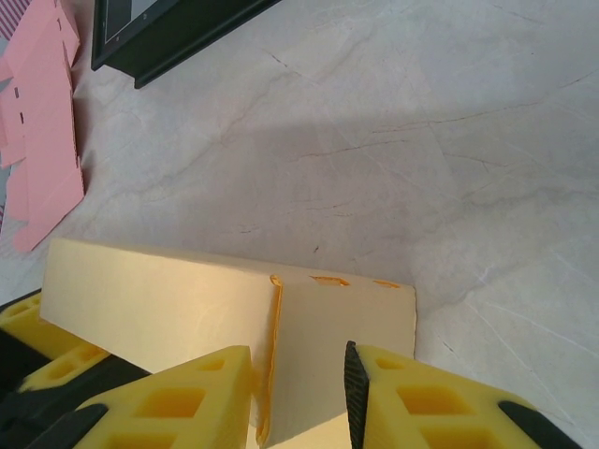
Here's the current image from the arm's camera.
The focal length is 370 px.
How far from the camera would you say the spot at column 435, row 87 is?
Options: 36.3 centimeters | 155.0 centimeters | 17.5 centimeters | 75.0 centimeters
17.5 centimeters
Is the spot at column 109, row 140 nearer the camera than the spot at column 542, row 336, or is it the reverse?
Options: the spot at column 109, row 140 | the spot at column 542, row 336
the spot at column 542, row 336
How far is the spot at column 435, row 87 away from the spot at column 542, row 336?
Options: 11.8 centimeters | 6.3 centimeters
11.8 centimeters
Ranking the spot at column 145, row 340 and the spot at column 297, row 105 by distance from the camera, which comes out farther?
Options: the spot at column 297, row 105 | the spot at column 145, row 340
the spot at column 297, row 105
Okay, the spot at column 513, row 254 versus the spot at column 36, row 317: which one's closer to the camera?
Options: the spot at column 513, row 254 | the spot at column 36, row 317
the spot at column 513, row 254
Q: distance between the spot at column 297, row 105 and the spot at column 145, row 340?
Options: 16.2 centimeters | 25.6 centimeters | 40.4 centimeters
16.2 centimeters
